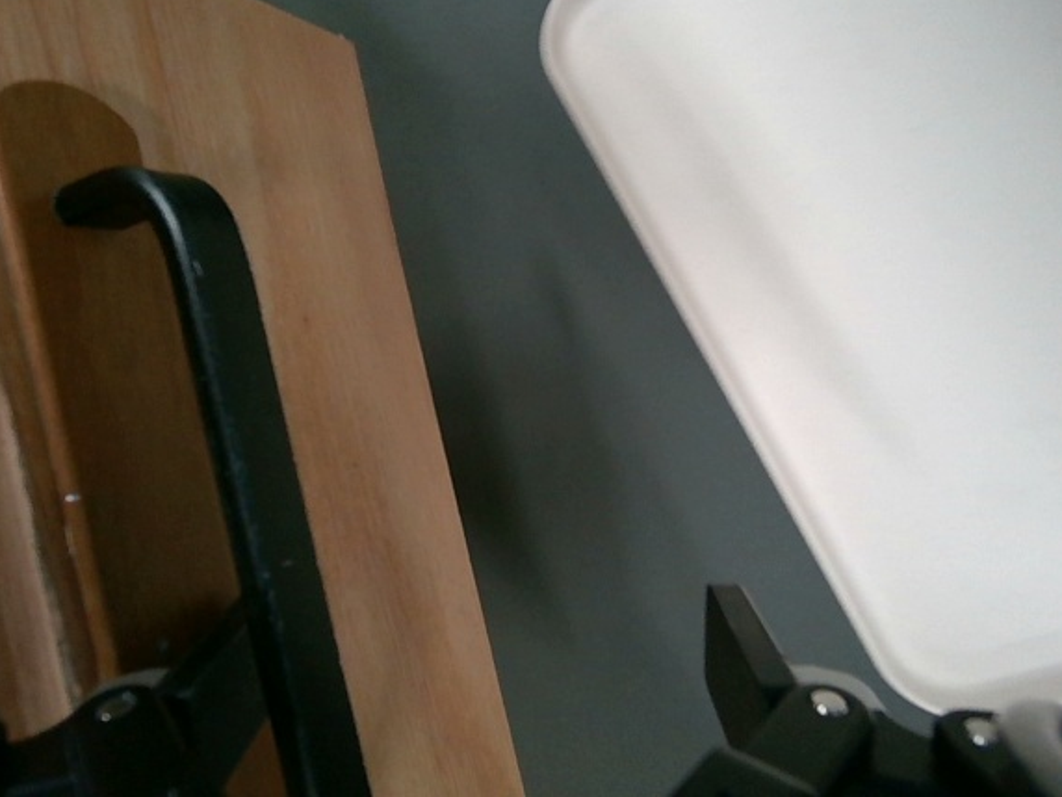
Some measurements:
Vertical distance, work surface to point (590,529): 0 mm
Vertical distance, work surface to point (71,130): 250 mm
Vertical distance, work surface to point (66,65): 245 mm
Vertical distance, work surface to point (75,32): 241 mm
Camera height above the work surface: 339 mm
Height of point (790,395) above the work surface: 0 mm
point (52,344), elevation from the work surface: 263 mm
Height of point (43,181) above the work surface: 258 mm
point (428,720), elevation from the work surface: 194 mm
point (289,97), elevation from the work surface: 186 mm
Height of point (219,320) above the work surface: 261 mm
